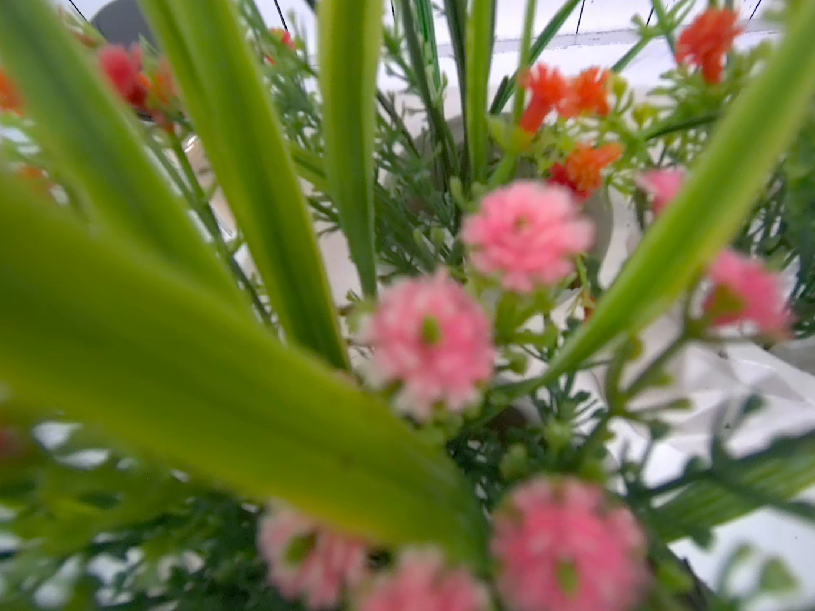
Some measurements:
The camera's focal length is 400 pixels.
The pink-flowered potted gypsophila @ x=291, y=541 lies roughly 0.05m from the fingertips.
